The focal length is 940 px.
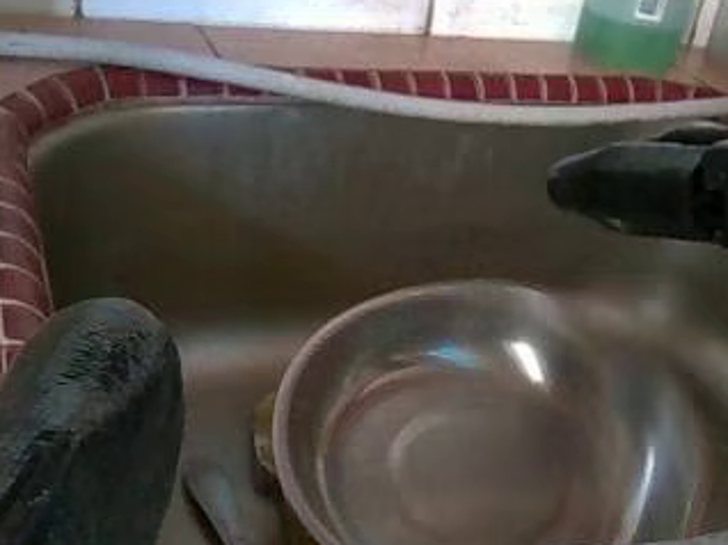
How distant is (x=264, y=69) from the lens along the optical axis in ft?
1.401

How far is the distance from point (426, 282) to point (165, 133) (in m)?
0.166

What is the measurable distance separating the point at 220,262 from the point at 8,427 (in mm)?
381

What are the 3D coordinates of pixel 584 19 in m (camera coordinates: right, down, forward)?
(0.131, -0.148, 0.543)

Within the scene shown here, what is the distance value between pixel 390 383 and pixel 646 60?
0.797ft

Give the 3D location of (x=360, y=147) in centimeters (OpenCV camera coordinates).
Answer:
(-0.1, -6.0, 45.2)

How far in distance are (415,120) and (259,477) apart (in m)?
0.187

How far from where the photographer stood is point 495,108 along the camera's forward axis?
466mm

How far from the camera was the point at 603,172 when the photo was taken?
0.281 meters

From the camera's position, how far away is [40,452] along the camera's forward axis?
0.228 ft

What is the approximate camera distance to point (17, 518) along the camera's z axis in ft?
0.210

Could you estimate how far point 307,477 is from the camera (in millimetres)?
411

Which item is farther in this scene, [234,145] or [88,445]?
[234,145]

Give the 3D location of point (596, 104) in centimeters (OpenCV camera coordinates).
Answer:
(12.7, -9.1, 49.8)

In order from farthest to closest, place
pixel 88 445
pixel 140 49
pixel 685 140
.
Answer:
pixel 140 49
pixel 685 140
pixel 88 445

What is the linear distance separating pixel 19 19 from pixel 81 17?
0.099 ft

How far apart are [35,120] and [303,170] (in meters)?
0.127

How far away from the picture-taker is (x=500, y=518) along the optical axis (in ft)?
1.380

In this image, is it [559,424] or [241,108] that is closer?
[241,108]

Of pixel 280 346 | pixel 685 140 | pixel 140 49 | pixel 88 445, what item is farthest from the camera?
pixel 280 346

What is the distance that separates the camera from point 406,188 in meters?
0.472

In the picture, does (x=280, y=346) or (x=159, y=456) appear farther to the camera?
(x=280, y=346)

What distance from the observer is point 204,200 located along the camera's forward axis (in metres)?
0.436
